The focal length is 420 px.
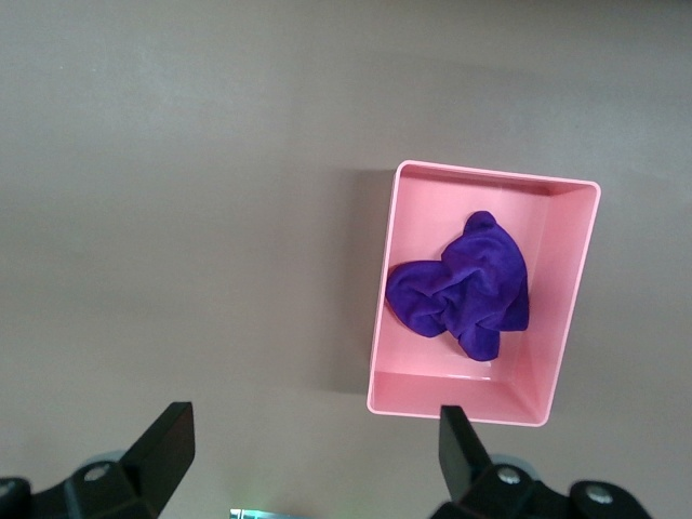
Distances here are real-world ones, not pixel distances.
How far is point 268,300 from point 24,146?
1.248 feet

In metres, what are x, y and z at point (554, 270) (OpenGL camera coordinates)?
(0.272, -0.013, -0.552)

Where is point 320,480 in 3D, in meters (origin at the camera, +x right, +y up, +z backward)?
(-0.045, -0.352, -0.667)

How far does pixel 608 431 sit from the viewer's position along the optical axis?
2.150 feet

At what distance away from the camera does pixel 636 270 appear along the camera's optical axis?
0.60 m

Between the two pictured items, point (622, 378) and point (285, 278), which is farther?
point (622, 378)

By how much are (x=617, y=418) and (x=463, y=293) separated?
1.109ft

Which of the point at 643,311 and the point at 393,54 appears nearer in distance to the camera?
the point at 393,54

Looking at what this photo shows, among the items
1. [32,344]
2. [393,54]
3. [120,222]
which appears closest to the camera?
[393,54]

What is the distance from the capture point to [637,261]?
0.60m

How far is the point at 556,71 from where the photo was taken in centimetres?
53.9

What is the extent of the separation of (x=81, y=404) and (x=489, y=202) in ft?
2.21

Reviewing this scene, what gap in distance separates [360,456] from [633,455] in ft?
1.44

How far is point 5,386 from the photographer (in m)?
0.62

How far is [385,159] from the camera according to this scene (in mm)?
561

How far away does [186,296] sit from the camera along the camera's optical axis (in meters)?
0.59

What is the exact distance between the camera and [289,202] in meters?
0.57

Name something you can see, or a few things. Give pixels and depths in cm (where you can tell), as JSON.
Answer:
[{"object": "cloth", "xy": [464, 288], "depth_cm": 58.3}, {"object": "pink bin", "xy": [382, 324]}]
